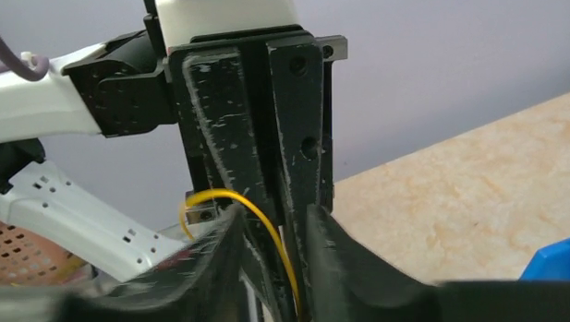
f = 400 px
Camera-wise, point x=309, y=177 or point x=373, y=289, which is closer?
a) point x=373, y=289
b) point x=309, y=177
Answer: a
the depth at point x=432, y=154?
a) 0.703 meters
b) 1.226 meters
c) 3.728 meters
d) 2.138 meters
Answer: a
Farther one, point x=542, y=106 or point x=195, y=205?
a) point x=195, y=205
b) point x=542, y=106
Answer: b
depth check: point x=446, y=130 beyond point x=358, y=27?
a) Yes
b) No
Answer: a
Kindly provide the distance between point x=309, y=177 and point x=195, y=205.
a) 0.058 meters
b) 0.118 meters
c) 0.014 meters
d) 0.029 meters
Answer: a
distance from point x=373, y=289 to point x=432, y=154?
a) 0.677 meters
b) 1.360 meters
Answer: a
